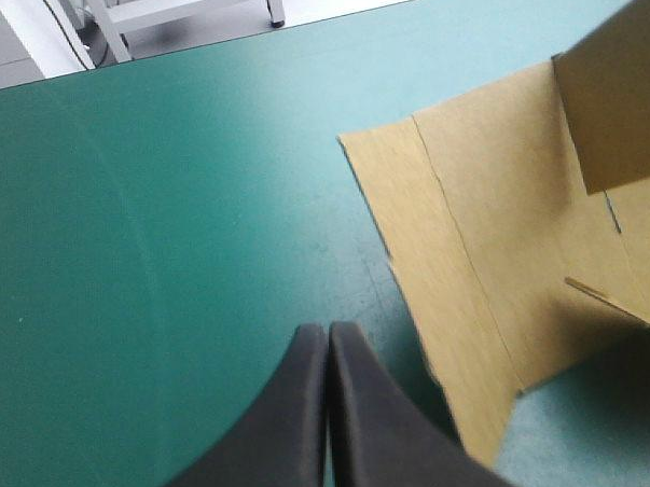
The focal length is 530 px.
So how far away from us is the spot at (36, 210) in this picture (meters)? around 0.46m
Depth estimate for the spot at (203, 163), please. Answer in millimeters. around 483mm
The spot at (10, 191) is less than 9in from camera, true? nope
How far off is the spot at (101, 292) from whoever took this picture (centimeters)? around 41cm
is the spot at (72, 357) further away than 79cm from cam nope
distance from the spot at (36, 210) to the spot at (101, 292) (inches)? around 5in
